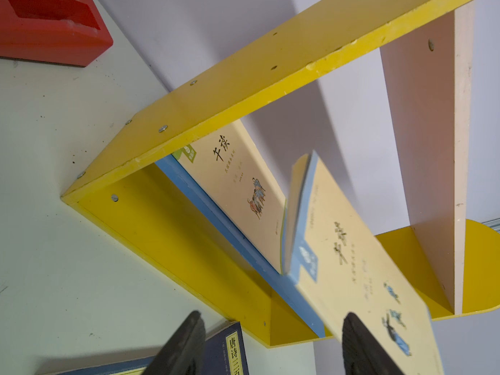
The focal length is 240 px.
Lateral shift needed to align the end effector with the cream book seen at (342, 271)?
58 millimetres right
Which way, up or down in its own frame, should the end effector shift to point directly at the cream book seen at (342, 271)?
down
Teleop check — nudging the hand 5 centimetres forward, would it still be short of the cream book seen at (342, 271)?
yes
